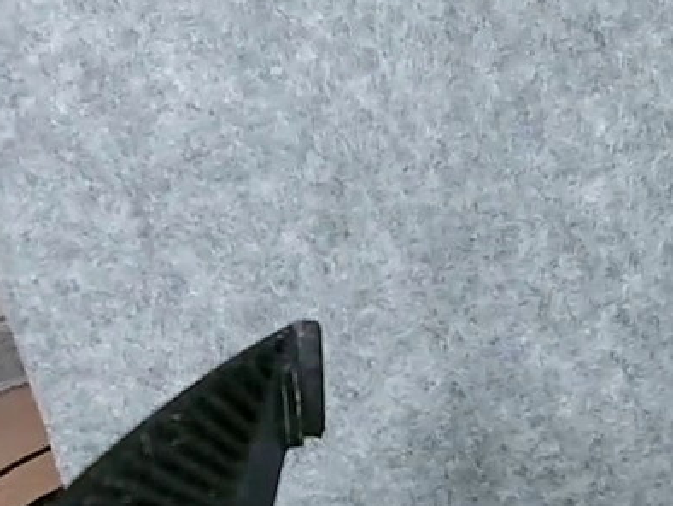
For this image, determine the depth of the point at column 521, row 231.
Approx. 20 centimetres

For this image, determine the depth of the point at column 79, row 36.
Approx. 20 centimetres

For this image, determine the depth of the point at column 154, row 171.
Approx. 20 centimetres

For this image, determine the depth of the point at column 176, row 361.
Approx. 21 centimetres

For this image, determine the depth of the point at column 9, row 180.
Approx. 21 centimetres

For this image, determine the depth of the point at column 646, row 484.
Approx. 20 centimetres

